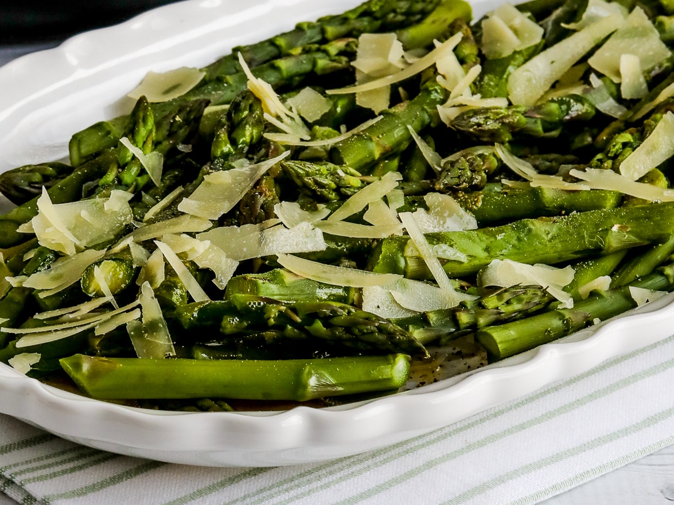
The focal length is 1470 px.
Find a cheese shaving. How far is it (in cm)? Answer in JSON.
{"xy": [643, 190], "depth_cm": 38.0}
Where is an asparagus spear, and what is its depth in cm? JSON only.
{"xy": [236, 375], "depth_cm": 33.7}
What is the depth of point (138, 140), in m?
0.391
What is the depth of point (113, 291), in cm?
35.3
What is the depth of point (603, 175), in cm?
38.3
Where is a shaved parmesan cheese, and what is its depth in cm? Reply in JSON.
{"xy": [405, 71], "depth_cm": 42.0}
